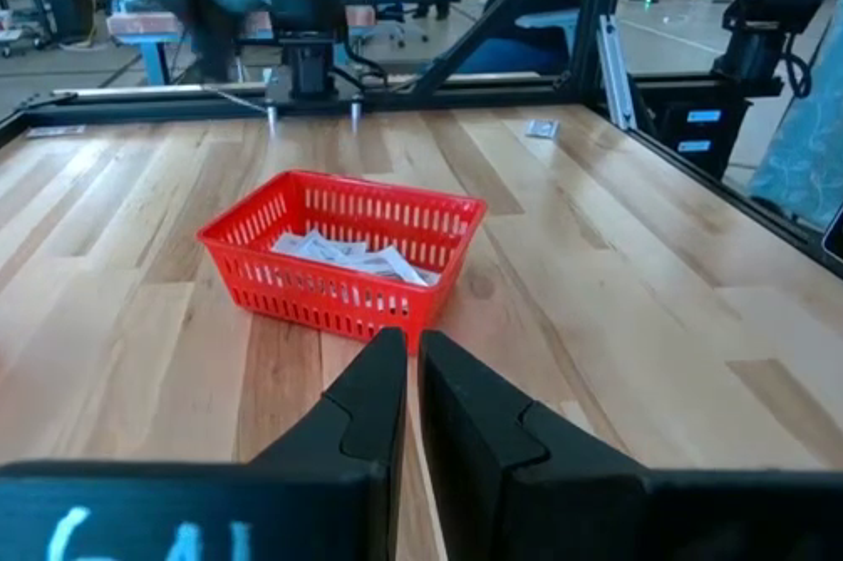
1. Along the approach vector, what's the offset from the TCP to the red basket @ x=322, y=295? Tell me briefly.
Close to 186 millimeters.
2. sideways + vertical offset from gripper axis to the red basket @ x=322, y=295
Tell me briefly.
Move 37 millimeters left and 66 millimeters down.
